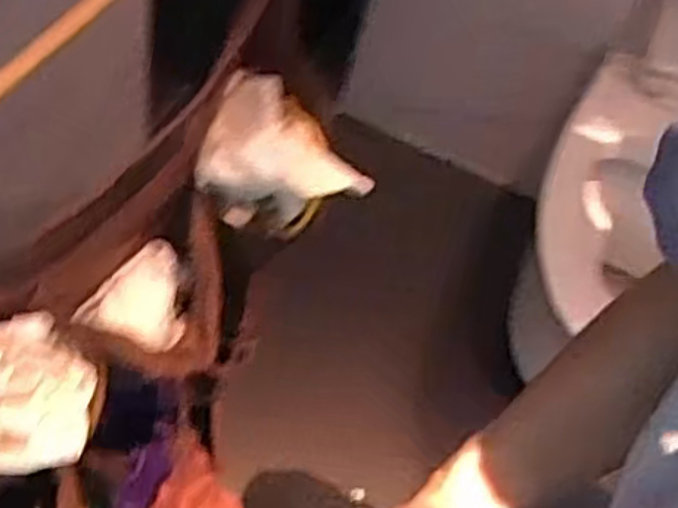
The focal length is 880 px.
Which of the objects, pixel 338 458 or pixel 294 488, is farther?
pixel 338 458

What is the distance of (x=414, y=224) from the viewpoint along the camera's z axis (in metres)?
1.82

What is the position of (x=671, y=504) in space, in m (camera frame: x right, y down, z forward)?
(0.107, 0.084, 0.310)

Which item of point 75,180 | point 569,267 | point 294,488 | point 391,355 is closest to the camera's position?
point 75,180

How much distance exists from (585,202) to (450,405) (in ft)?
1.46

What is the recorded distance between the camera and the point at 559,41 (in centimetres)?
162.7

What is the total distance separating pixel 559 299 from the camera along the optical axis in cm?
154.9

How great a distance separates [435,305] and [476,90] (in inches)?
15.72

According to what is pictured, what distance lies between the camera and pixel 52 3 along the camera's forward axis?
2.058 ft

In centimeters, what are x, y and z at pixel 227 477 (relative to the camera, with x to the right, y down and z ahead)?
(-19.6, 39.3, 150.1)

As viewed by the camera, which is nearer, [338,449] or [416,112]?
[338,449]

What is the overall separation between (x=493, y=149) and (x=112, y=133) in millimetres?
1113

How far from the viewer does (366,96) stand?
1.75 m

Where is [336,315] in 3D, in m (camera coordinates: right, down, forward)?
(-0.011, 0.121, 1.701)

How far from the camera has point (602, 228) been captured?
1503 mm

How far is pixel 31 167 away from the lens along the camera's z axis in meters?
0.81

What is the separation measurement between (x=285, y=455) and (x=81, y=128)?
909mm

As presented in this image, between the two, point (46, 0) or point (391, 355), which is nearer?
point (46, 0)

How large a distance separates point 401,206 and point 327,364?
0.38m

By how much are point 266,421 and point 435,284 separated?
0.44 metres

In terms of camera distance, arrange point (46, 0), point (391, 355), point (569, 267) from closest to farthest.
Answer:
point (46, 0) → point (569, 267) → point (391, 355)

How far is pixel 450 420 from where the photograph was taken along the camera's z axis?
168.0cm

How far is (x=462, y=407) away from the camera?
169.2 centimetres
